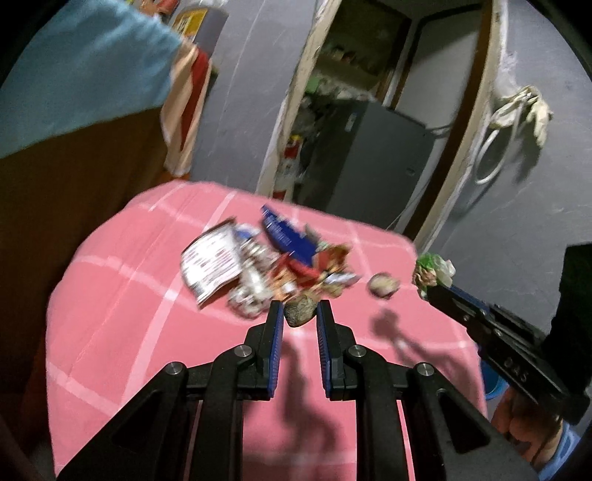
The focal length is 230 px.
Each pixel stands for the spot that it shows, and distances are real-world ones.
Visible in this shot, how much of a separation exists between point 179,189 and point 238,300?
20.5cm

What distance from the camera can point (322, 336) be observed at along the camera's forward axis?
3.65 inches

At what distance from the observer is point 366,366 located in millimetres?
68

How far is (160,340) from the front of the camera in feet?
0.410

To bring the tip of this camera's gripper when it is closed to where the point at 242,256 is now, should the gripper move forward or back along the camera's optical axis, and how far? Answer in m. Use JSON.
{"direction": "forward", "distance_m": 0.059}

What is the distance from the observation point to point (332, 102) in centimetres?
124.3

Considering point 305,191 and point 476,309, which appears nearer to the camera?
point 476,309

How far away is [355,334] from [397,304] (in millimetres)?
92

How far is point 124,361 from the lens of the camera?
100 millimetres

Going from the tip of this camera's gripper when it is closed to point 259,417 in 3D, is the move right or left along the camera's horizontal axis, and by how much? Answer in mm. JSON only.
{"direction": "left", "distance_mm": 23}

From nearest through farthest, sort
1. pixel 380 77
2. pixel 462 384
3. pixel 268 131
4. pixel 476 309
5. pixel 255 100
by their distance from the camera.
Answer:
pixel 476 309 < pixel 462 384 < pixel 255 100 < pixel 268 131 < pixel 380 77

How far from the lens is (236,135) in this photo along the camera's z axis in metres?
0.578

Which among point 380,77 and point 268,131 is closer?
point 268,131

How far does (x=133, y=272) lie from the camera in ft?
0.488

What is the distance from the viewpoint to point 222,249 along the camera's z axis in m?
0.190

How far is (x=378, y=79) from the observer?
4.852 ft

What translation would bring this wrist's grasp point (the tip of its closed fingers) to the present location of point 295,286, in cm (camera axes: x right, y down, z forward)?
(-0.2, -0.1, 7.3)

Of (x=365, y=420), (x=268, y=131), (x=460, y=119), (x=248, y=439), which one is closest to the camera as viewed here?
(x=365, y=420)

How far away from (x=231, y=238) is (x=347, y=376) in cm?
15.8

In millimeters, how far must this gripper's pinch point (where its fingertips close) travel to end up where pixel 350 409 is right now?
89

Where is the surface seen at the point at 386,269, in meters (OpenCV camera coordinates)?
(0.133, 0.030, 0.318)

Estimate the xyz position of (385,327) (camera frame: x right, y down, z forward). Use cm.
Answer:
(9.2, 8.1, 21.5)

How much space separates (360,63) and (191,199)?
2.007 metres

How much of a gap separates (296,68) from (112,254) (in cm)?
63.0

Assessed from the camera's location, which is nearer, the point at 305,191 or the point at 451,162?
the point at 451,162

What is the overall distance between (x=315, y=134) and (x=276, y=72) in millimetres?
1041

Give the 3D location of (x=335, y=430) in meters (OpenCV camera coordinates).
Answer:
(0.025, 0.121, 0.115)
